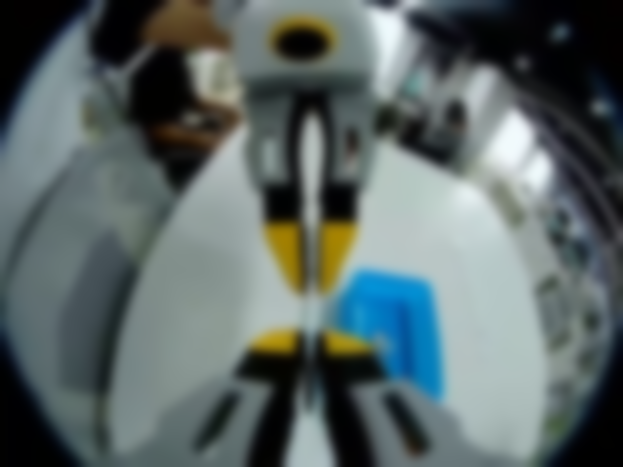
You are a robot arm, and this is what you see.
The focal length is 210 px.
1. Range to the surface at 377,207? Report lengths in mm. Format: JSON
{"estimate_mm": 405}
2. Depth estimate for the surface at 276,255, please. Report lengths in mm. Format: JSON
{"estimate_mm": 118}
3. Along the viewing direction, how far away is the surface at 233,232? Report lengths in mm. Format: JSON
{"estimate_mm": 280}
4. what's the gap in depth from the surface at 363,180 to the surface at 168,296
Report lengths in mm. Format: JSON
{"estimate_mm": 88}
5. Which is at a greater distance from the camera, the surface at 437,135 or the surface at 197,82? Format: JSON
{"estimate": "surface at 197,82"}
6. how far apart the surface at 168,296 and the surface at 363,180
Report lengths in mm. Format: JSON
{"estimate_mm": 245}
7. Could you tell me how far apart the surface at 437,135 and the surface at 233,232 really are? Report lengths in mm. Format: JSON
{"estimate_mm": 2227}
